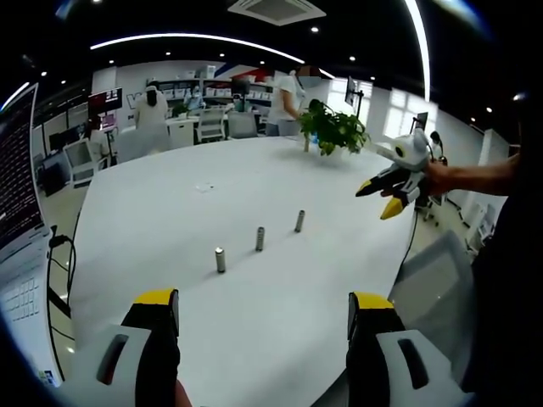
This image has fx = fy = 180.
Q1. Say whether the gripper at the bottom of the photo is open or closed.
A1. Open

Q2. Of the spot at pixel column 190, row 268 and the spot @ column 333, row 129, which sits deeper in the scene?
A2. The spot @ column 333, row 129.

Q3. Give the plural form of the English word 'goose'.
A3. The plural of 'goose' is 'geese'.

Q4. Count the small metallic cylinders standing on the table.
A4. Three

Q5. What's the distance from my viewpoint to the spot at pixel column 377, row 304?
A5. Approx. 8.1 cm.

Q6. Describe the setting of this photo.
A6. It is an indoor office or lab with a large white table in the foreground.

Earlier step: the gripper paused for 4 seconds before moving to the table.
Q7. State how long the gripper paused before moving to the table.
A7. The gripper paused for 4 seconds.

